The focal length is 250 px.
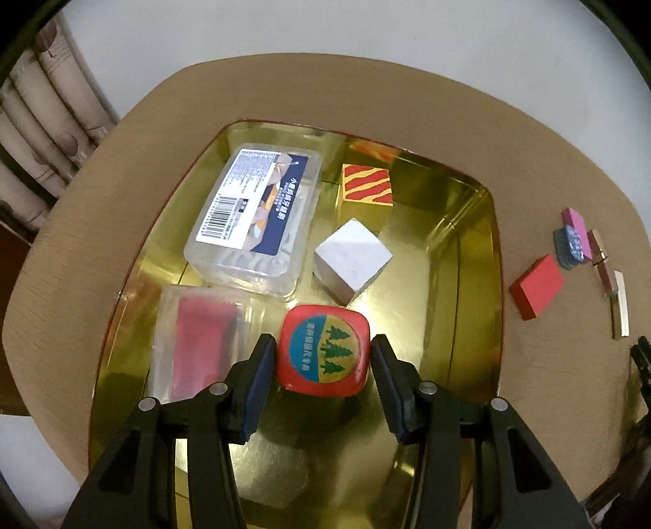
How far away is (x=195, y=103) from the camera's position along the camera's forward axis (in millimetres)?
236

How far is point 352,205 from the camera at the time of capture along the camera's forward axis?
138mm

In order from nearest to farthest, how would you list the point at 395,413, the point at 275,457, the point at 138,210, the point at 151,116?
the point at 395,413
the point at 275,457
the point at 138,210
the point at 151,116

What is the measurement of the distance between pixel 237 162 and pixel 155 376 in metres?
0.131

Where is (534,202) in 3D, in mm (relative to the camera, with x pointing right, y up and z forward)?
(229, 81, 194)

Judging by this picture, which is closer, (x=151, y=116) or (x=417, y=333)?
(x=417, y=333)

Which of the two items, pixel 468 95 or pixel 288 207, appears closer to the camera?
pixel 288 207

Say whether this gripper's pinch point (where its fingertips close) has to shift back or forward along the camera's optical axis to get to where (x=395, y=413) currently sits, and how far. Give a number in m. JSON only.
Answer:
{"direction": "back", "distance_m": 0.058}

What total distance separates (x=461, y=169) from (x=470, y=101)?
18.1cm

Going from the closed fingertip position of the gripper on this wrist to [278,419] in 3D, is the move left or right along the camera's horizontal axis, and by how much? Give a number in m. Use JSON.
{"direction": "left", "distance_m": 0.026}

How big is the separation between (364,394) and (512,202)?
0.226 meters

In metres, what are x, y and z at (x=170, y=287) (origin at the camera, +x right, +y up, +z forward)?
(-0.085, -0.006, 0.120)

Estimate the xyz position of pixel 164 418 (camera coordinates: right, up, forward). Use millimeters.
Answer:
(-53, -47, 60)

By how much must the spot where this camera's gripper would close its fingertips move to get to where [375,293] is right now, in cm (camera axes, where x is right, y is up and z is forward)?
(3.1, 2.5, 2.0)

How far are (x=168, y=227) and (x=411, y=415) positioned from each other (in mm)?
144

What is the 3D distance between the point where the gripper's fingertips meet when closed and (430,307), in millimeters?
70

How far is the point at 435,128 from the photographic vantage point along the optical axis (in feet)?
0.739

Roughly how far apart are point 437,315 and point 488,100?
1.246ft

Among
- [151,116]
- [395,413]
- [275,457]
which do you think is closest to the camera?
[395,413]

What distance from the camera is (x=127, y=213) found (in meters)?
0.170

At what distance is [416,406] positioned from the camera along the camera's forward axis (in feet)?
0.233

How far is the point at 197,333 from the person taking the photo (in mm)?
116

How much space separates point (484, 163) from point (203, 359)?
0.300 metres

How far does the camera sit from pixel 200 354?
0.113 meters

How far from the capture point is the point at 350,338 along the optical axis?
4.68 inches

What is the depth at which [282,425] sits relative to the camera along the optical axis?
12.4cm

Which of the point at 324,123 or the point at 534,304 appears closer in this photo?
the point at 534,304
